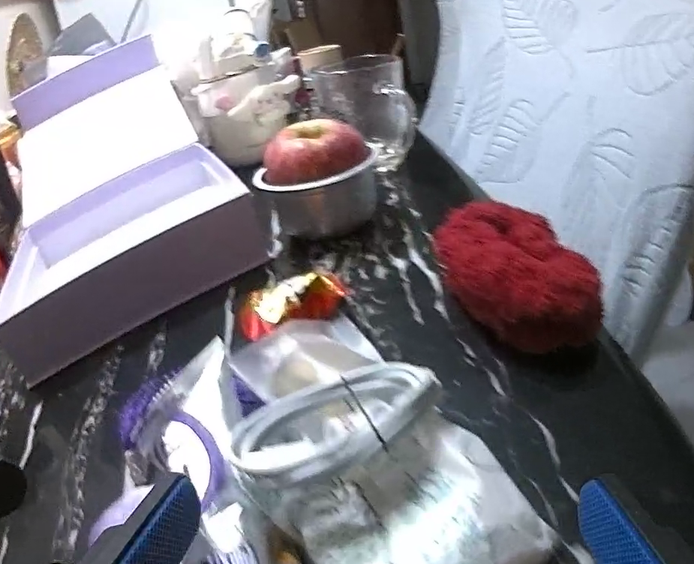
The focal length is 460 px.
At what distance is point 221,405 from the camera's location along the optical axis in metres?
0.167

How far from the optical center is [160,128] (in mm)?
498

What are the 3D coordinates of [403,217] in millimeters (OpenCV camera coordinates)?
(44, -52, 362)

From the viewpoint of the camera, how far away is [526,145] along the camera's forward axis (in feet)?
1.493

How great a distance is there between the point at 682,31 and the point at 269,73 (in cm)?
42.3

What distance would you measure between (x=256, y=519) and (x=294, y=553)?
0.018m

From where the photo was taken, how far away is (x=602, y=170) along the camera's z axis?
1.146 ft

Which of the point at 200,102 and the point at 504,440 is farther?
the point at 200,102

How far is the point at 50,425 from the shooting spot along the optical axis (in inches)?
9.85

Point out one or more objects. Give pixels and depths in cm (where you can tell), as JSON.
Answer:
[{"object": "glass mug", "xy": [370, 106]}, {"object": "silver pouch", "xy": [430, 541], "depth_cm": 11.3}, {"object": "coiled white cable", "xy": [340, 421]}]

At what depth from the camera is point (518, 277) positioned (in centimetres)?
20.6

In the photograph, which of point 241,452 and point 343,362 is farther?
point 343,362

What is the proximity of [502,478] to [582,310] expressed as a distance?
10.3cm

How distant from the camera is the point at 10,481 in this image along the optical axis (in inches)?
4.39

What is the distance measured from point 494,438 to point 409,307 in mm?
103

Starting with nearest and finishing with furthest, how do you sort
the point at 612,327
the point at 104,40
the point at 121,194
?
the point at 612,327 < the point at 121,194 < the point at 104,40

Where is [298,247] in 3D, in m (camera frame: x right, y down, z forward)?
(-0.037, -0.026, 0.353)

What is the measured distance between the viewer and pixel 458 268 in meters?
0.232
